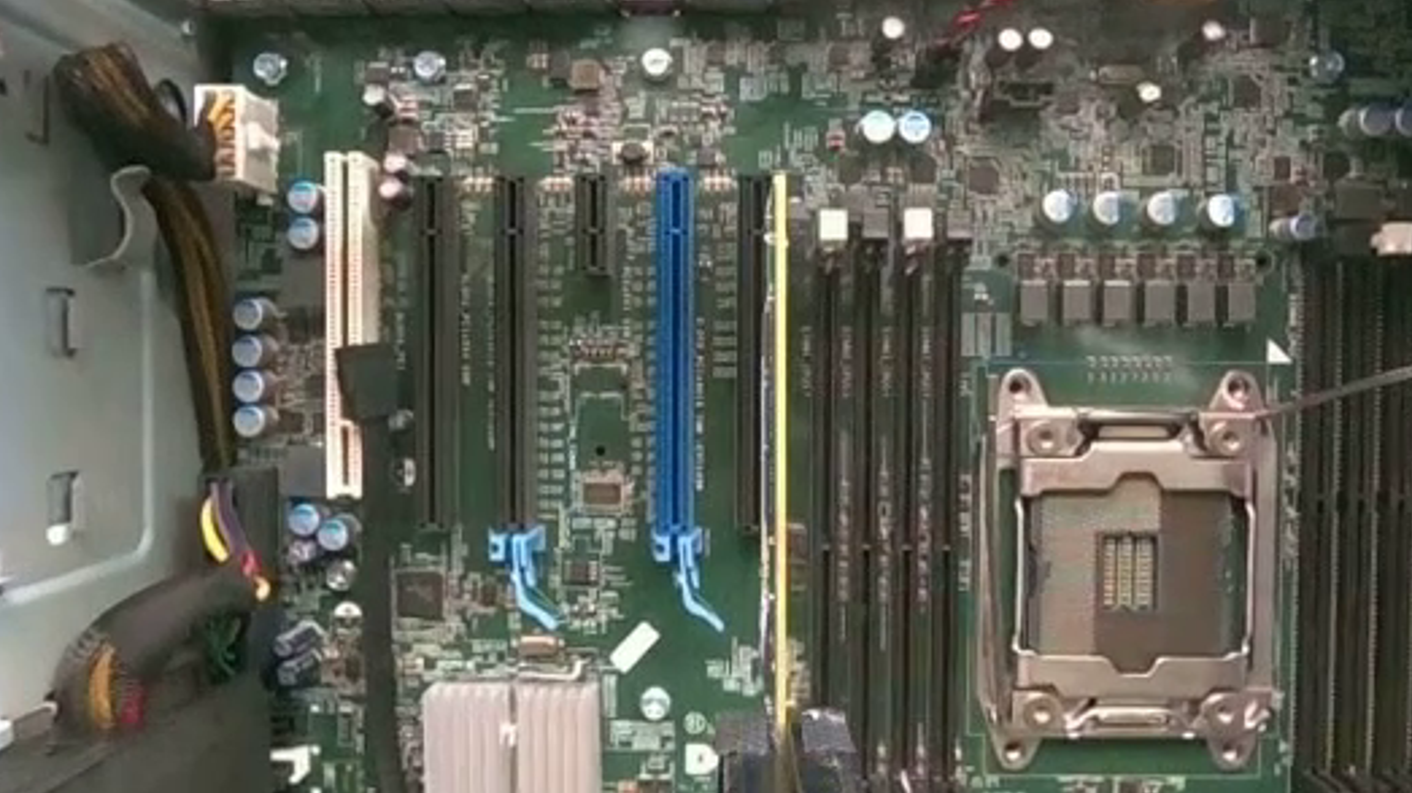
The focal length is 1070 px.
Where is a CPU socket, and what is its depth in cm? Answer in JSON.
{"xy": [1132, 519], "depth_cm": 27.0}
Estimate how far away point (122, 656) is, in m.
0.21
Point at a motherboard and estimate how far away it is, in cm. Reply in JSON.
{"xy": [857, 357], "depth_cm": 27.1}
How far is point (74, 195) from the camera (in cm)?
22.2
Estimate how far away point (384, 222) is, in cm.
27.5
